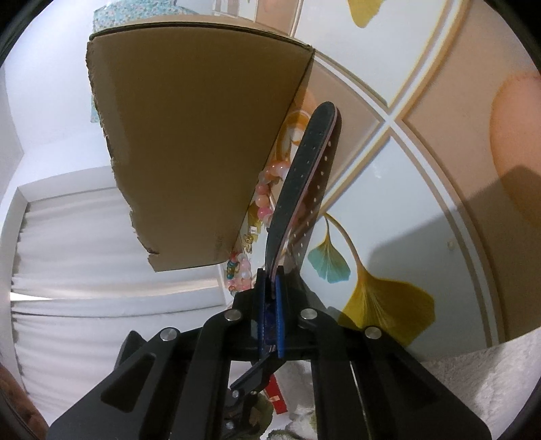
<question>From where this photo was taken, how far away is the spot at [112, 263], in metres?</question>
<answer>I'd say 1.166 metres.</answer>
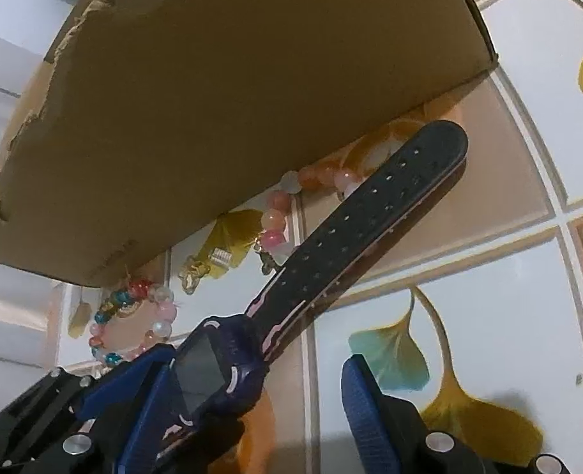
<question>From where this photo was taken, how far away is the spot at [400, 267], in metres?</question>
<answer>I'd say 0.126 metres.</answer>
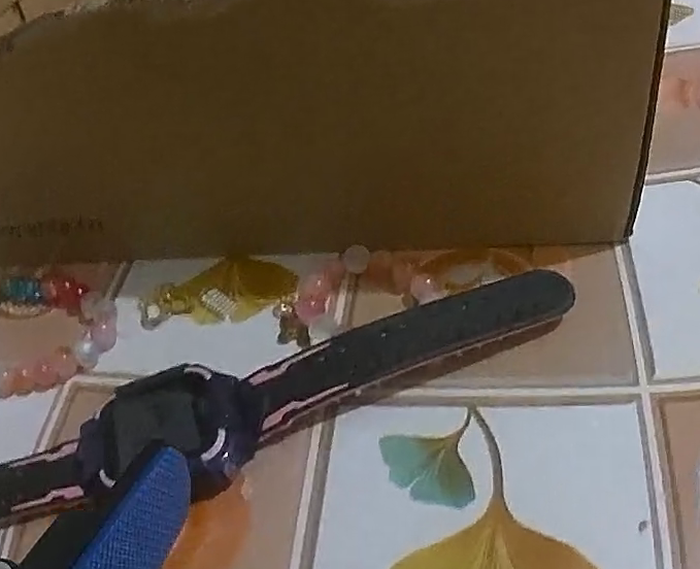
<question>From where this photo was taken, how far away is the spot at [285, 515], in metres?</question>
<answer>I'd say 0.167 metres.</answer>
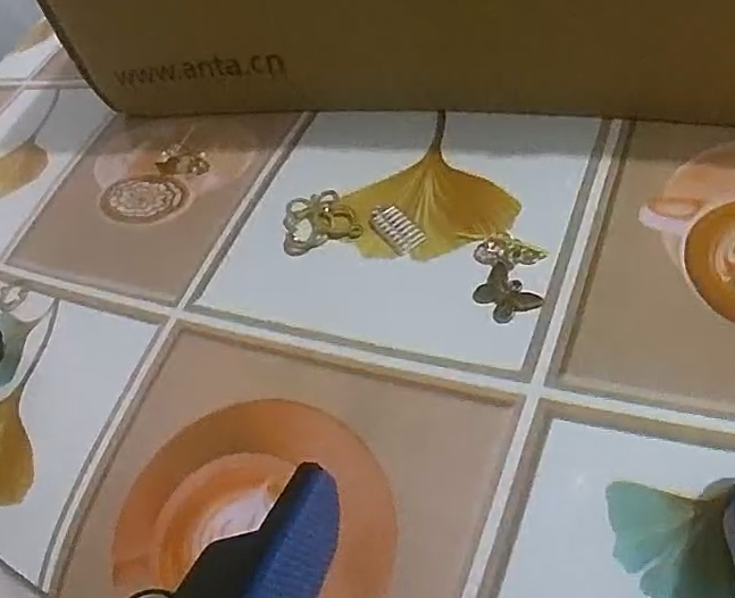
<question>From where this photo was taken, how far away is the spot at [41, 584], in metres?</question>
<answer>I'd say 0.148 metres.</answer>
